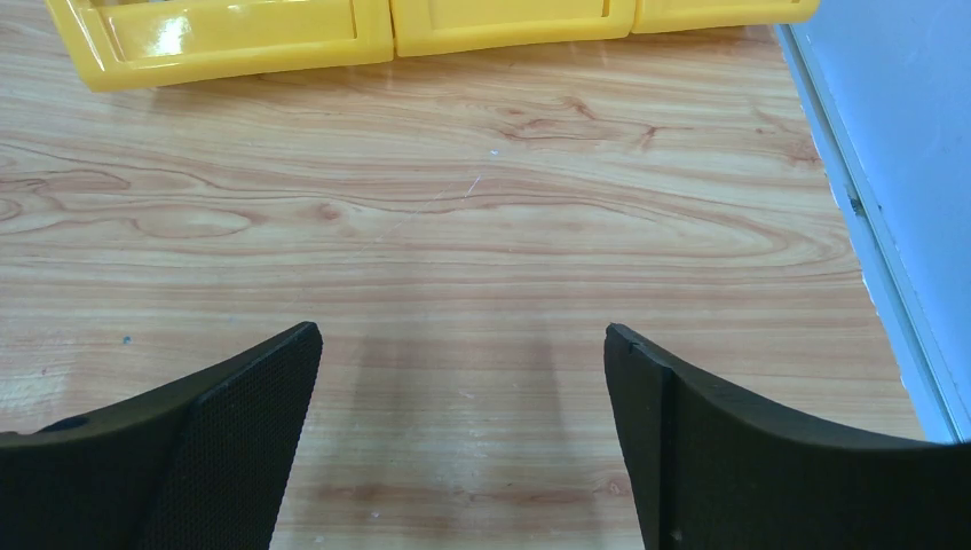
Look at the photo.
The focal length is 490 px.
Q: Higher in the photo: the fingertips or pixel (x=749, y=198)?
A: pixel (x=749, y=198)
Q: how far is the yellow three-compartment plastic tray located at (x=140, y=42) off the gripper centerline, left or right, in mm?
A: 124 left
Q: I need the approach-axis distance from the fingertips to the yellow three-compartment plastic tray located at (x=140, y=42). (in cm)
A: 10.5
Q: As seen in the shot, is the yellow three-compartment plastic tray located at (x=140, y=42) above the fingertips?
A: yes
